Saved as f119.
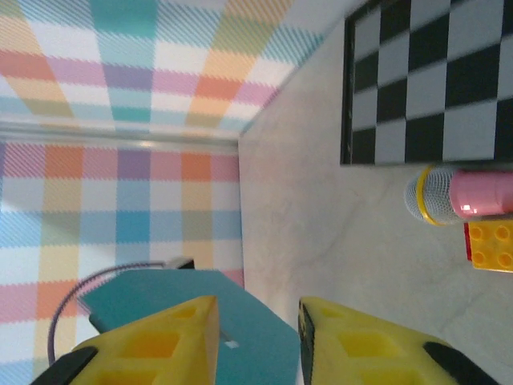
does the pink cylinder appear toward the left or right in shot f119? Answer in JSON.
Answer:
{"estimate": "right"}
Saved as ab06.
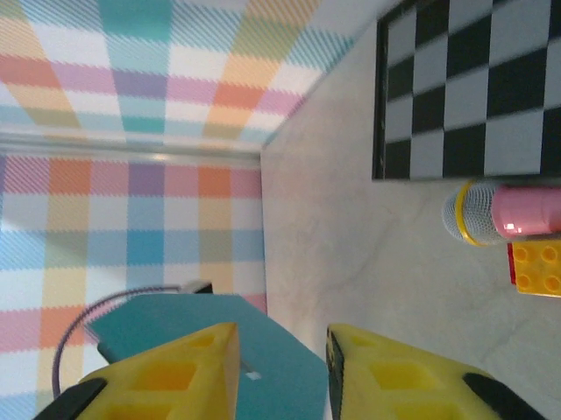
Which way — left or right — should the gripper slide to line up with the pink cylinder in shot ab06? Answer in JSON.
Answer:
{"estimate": "right"}
